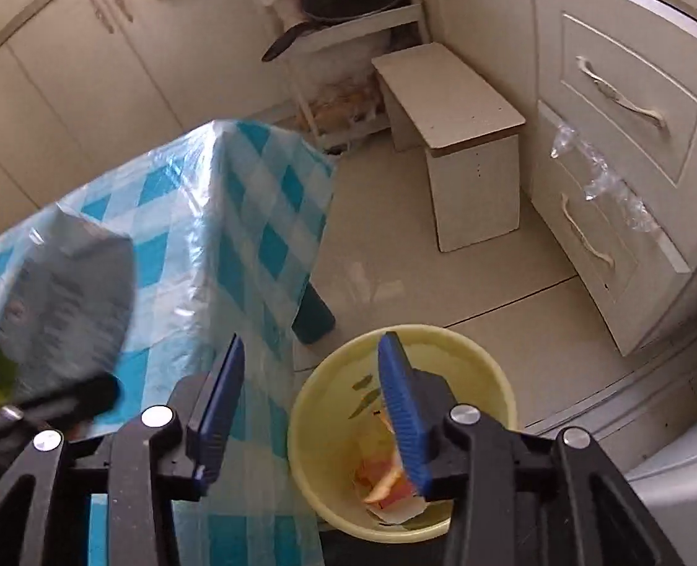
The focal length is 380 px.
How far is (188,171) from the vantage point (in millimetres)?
339

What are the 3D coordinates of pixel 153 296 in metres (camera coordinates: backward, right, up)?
(-0.257, -0.143, -0.012)

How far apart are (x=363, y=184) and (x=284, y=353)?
553 mm

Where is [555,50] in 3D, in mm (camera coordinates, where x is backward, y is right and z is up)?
(-356, 266, 277)

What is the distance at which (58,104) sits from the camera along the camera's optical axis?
0.829 meters

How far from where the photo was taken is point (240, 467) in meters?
0.231

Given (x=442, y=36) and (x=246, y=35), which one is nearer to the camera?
(x=442, y=36)

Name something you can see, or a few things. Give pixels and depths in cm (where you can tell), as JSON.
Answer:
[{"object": "pale yellow round plastic bin", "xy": [333, 419], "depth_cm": 41.9}, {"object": "cream drawer cabinet", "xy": [639, 96]}, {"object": "small white wooden stool", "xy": [455, 146], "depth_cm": 51.1}]

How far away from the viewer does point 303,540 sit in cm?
31.0

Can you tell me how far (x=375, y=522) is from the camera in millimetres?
345

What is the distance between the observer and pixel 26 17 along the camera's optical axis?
56.8 cm

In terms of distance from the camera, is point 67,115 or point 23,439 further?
point 67,115

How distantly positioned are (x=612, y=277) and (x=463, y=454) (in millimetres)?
483

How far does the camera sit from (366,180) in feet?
2.888

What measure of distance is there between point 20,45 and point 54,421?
1.238 meters

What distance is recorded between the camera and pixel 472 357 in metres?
0.354

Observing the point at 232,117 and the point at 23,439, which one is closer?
the point at 23,439

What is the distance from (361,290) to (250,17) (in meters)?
0.770
